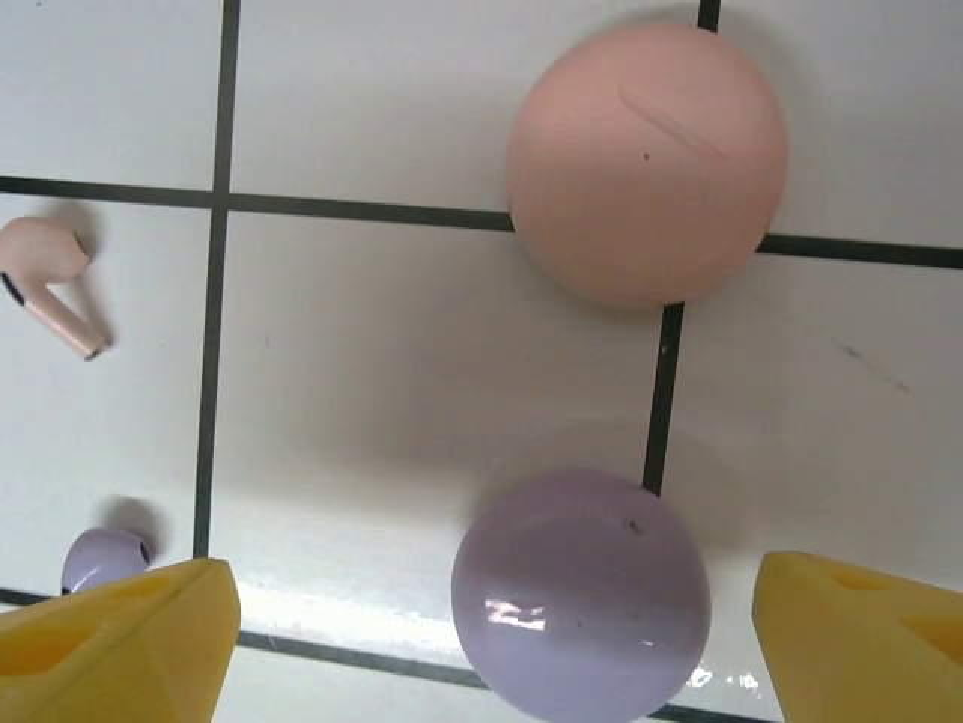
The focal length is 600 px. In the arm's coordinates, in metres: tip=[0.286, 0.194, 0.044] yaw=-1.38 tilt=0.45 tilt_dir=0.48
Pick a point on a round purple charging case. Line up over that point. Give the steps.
Round purple charging case: at (581, 595)
Where the gripper would land: (508, 543)
Gap right in the image ≈ 0.014 m
Gap up in the image ≈ -0.009 m
Image right, in the arm's axes = (cos(yaw), sin(yaw)) = (cos(-1.38), sin(-1.38)) = (0.190, -0.982)
Image up, in the arm's axes = (-sin(yaw), cos(yaw)) = (0.982, 0.190)
Move = gap right × image right + gap up × image up = 0.014 × (0.190, -0.982) + (-0.009) × (0.982, 0.190) = (-0.006, -0.015) m
Target = tip + move = (0.286, 0.194) + (-0.006, -0.015) = (0.280, 0.179) m
Distance to move = √((-0.006)² + (-0.015)²) = 0.016 m
Lined up before moving (within 0.02 m)? 0.016 < 0.02, so yes
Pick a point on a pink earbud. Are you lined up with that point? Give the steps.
Pink earbud: at (47, 277)
Where the gripper would land: (508, 543)
Gap right in the image ≈ -0.102 m
Gap up in the image ≈ 0.055 m
Image right, in the arm's axes = (cos(yaw), sin(yaw)) = (cos(-1.38), sin(-1.38)) = (0.190, -0.982)
Image up, in the arm's axes = (-sin(yaw), cos(yaw)) = (0.982, 0.190)
Move = gap right × image right + gap up × image up = -0.102 × (0.190, -0.982) + 0.055 × (0.982, 0.190) = (0.035, 0.111) m
Target = tip + move = (0.286, 0.194) + (0.035, 0.111) = (0.321, 0.305) m
Distance to move = √(0.035² + 0.111²) = 0.116 m
Lined up (within 0.02 m)? 0.116 ≥ 0.02, so no
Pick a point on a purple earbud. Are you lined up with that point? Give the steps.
Purple earbud: at (101, 559)
Where the gripper would land: (508, 543)
Gap right in the image ≈ -0.091 m
Gap up in the image ≈ -0.008 m
Image right, in the arm's axes = (cos(yaw), sin(yaw)) = (cos(-1.38), sin(-1.38)) = (0.190, -0.982)
Image up, in the arm's axes = (-sin(yaw), cos(yaw)) = (0.982, 0.190)
Move = gap right × image right + gap up × image up = -0.091 × (0.190, -0.982) + (-0.008) × (0.982, 0.190) = (-0.025, 0.088) m
Target = tip + move = (0.286, 0.194) + (-0.025, 0.088) = (0.261, 0.282) m
Distance to move = √((-0.025)² + 0.088²) = 0.091 m
Lined up (within 0.02 m)? 0.091 ≥ 0.02, so no
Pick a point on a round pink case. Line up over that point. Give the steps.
Round pink case: at (647, 158)
Where the gripper would land: (508, 543)
Gap right in the image ≈ 0.026 m
Gap up in the image ≈ 0.069 m
Image right, in the arm's axes = (cos(yaw), sin(yaw)) = (cos(-1.38), sin(-1.38)) = (0.190, -0.982)
Image up, in the arm's axes = (-sin(yaw), cos(yaw)) = (0.982, 0.190)
Move = gap right × image right + gap up × image up = 0.026 × (0.190, -0.982) + 0.069 × (0.982, 0.190) = (0.073, -0.012) m
Target = tip + move = (0.286, 0.194) + (0.073, -0.012) = (0.359, 0.182) m
Distance to move = √(0.073² + (-0.012)²) = 0.074 m
Lined up before moving (within 0.02 m)? 0.074 ≥ 0.02, so no
